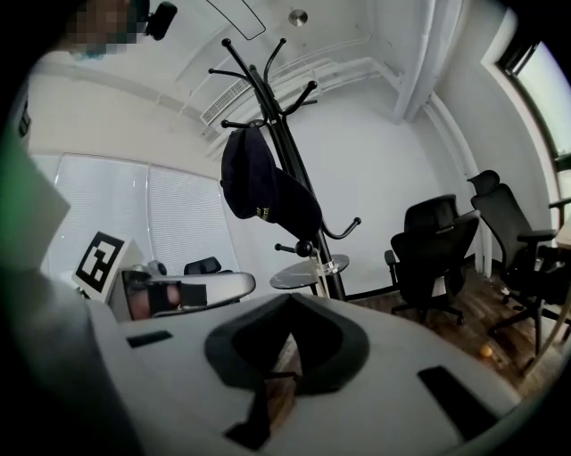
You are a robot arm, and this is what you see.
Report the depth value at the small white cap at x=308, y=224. I don't see any small white cap in this image.
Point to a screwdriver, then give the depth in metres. There isn't a screwdriver in this view.
